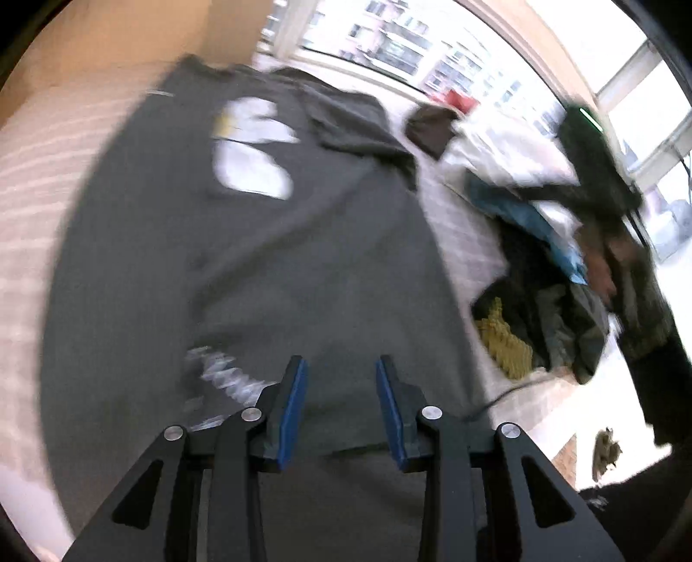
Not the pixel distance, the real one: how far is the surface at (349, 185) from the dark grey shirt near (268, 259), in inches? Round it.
5 in
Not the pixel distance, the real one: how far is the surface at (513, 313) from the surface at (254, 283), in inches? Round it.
11 in
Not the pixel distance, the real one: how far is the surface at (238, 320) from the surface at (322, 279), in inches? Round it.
3 in
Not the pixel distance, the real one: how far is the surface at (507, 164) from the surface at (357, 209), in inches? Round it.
10 in
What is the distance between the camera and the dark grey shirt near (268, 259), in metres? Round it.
0.19 m
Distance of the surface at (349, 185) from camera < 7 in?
Nope
